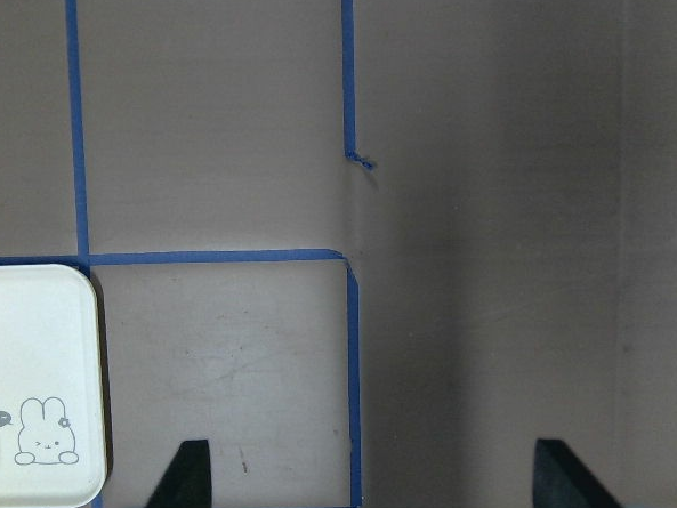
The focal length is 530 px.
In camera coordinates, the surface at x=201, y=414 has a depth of 0.483 m.
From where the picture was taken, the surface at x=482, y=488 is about 0.486 m away.
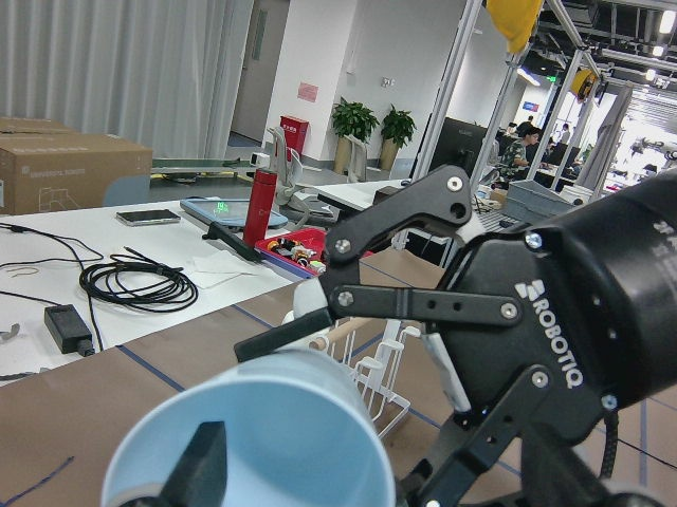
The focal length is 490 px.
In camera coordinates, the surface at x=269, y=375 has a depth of 0.146 m.
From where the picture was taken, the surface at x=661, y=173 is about 0.193 m away.
